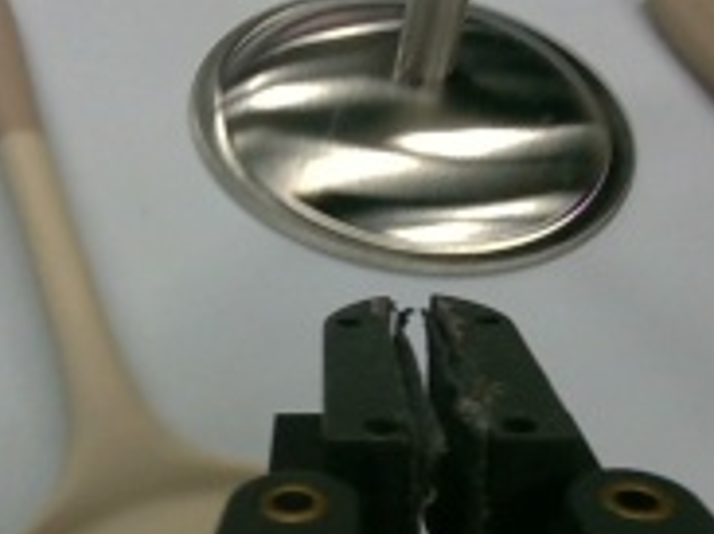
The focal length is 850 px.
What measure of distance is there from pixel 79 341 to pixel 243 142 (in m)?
0.090

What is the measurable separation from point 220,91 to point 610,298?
0.460ft

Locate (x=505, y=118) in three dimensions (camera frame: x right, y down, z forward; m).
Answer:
(0.051, -0.050, 0.293)

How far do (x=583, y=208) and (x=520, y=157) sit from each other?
0.091 ft

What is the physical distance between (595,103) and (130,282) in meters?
0.177

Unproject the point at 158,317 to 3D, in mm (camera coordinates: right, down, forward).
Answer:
(-52, 13, 220)

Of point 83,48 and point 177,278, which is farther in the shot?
point 83,48

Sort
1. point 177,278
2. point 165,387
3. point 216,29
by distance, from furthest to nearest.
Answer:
point 216,29
point 177,278
point 165,387

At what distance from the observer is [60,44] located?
0.292m

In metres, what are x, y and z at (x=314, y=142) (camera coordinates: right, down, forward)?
(-0.014, -0.039, 0.272)

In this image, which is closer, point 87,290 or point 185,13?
point 87,290

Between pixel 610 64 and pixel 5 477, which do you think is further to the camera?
pixel 610 64

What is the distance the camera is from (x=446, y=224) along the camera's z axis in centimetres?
25.5

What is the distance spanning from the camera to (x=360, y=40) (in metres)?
0.310

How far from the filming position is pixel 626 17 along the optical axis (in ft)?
1.179

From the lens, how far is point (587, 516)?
0.069 m

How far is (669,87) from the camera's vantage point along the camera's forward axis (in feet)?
1.078

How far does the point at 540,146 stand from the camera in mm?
287

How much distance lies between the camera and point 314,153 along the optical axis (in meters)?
0.268

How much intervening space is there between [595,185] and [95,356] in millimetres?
167

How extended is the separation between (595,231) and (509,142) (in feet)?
0.143

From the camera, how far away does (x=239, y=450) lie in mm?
196

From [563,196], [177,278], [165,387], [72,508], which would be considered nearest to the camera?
[72,508]
